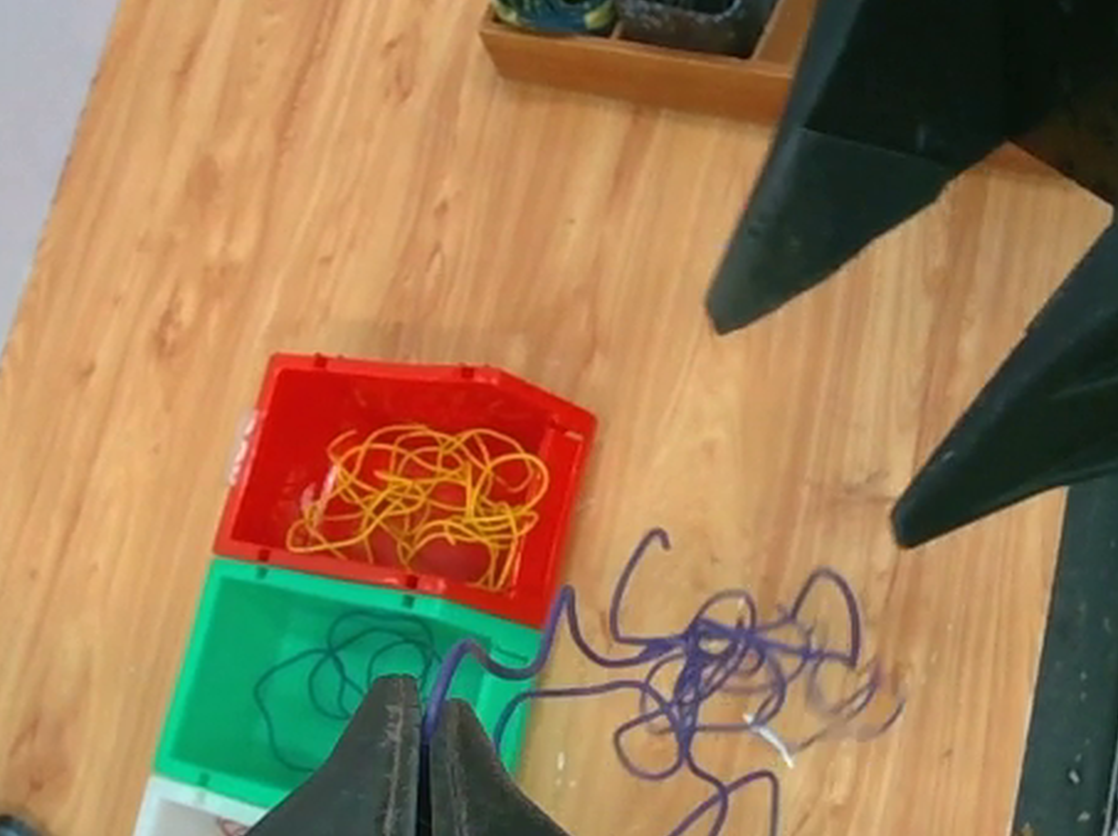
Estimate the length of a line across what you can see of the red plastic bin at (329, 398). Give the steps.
True span ≈ 18.5 cm
Edges: (244, 436), (571, 511)
Span in pixels = sqrt((571 - 244)^2 + (511 - 436)^2) = 335 px
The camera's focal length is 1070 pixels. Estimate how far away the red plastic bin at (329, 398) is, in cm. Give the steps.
Distance from the camera = focal length * true span / span in pixels = 1070 * 18.5 / 335 = 59.1 cm
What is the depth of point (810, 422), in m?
0.555
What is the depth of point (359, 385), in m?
0.590
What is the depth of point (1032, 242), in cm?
53.3
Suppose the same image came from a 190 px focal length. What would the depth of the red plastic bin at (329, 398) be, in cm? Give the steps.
Distance from the camera = focal length * true span / span in pixels = 190 * 18.5 / 335 = 10.5 cm
